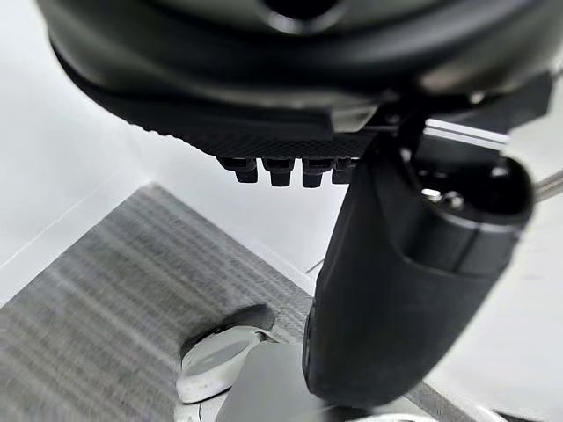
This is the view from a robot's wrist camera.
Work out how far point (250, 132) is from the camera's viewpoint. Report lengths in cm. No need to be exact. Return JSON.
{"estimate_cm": 6}
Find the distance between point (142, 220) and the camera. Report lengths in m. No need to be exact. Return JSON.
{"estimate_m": 0.60}
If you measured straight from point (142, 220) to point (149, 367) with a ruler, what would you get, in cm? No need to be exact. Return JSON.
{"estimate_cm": 31}
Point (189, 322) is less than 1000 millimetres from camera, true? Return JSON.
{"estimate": true}
